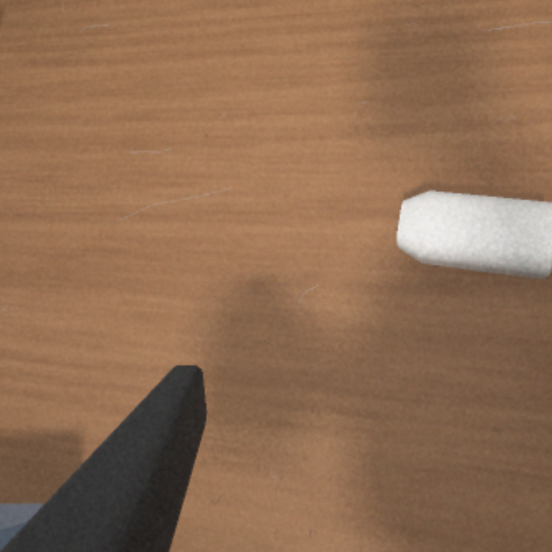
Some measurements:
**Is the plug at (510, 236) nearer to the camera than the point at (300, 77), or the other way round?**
the plug at (510, 236)

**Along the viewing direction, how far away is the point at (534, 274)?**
approximately 4.3 inches

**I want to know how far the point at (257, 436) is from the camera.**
approximately 5.3 inches

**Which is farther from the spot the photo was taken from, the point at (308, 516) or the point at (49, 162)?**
the point at (49, 162)

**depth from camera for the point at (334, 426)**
approximately 5.0 inches

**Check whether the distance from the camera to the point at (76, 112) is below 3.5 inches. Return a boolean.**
false

